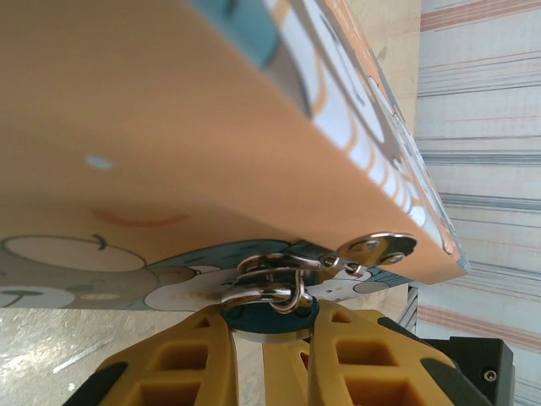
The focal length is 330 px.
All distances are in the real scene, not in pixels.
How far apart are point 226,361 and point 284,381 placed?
5.1 centimetres

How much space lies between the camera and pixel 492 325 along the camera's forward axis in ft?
1.85

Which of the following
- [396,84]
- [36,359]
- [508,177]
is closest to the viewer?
[36,359]

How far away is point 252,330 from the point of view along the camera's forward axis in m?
0.08

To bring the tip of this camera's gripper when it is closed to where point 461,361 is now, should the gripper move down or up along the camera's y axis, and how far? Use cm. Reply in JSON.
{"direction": "down", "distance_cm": 3.5}

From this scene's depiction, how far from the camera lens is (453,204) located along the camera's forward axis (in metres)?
0.57

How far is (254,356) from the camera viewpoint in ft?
0.77

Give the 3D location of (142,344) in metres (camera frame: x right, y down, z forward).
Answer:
(-0.027, 0.031, 0.071)

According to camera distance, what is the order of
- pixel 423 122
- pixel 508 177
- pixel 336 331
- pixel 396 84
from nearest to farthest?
pixel 336 331, pixel 396 84, pixel 508 177, pixel 423 122

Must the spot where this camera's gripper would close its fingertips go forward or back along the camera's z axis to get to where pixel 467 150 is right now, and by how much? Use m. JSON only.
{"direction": "forward", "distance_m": 0.452}

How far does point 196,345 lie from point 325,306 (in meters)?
0.04

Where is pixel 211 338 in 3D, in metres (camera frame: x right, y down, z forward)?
(-0.012, 0.030, 0.073)

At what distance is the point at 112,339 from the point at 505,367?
0.561 ft

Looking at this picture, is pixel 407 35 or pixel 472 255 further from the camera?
pixel 472 255

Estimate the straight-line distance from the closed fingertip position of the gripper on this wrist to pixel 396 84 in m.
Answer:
0.42

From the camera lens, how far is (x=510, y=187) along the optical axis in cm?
51.9

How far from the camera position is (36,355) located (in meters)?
0.12

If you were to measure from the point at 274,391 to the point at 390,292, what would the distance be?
42.5 centimetres

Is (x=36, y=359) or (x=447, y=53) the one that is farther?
(x=447, y=53)

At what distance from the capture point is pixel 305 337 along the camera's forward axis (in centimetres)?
8.3

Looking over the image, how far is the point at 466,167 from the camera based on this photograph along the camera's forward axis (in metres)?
0.55

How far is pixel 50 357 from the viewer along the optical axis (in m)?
0.13

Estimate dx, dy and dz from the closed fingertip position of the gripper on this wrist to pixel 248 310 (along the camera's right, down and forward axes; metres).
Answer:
(-0.007, -0.007, -0.008)

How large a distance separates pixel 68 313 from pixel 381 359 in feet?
0.40

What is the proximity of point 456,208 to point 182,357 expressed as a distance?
60.7 centimetres

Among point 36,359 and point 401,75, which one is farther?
point 401,75

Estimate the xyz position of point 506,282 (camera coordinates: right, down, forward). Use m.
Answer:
(0.395, 0.130, 0.542)
